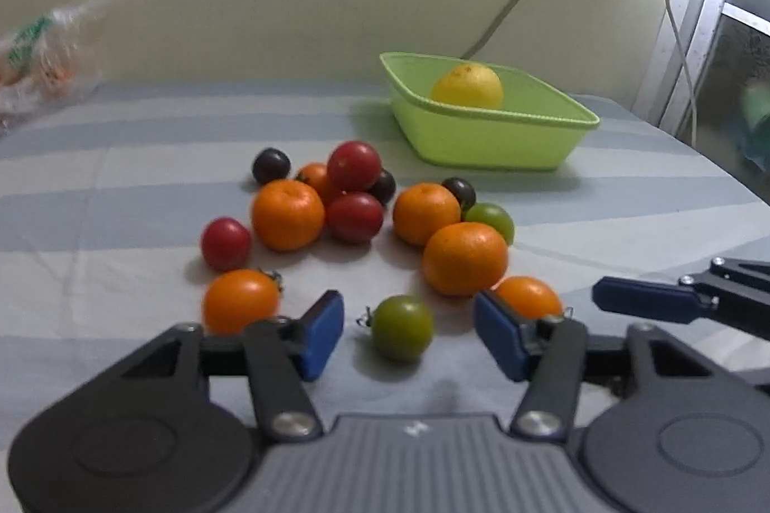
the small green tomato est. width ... 2.8 centimetres
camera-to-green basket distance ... 30.9 centimetres
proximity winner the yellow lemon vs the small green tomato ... The small green tomato
